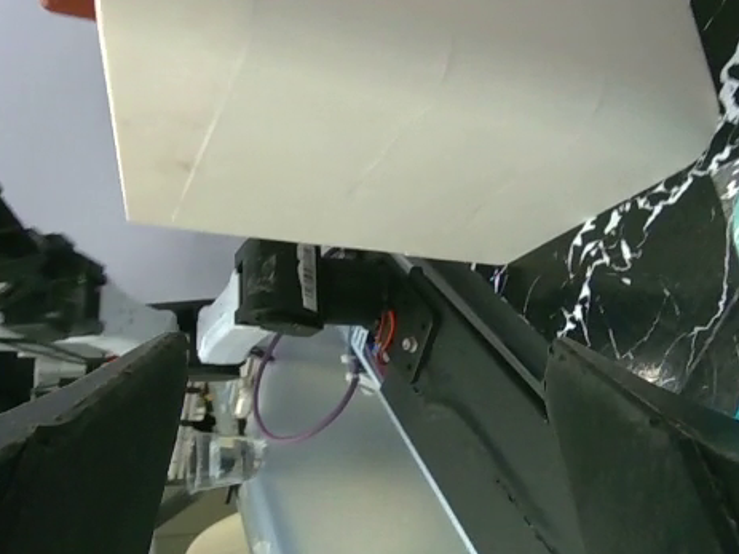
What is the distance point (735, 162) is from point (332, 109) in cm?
19.1

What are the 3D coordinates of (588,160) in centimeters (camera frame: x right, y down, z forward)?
(10.8, -5.8, 30.7)

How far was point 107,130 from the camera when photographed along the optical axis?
0.742 metres

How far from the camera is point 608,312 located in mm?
356

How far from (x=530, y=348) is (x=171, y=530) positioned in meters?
2.977

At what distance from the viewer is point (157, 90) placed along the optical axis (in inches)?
9.10

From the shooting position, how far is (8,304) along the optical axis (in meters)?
0.469

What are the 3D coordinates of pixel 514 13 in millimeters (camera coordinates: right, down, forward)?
(60, -109, 257)

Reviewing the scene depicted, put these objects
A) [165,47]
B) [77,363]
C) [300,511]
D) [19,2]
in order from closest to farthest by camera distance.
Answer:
[165,47] < [19,2] < [300,511] < [77,363]

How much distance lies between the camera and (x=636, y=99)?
0.281m

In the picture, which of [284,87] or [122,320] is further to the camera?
[122,320]

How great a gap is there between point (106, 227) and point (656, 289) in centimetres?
68.1

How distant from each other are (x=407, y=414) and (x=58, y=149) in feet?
1.706

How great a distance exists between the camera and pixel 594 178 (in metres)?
0.326

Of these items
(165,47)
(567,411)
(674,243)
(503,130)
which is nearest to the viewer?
(567,411)

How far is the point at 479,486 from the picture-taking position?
44.4cm

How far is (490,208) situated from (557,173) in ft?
0.155

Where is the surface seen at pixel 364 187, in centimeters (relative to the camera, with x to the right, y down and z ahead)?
(-0.2, -4.6, 31.9)

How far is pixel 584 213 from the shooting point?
0.368 meters

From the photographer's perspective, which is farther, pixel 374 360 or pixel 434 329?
pixel 374 360

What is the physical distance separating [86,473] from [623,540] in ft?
0.290

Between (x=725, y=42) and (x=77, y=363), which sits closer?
(x=725, y=42)

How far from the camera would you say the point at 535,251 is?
16.43 inches
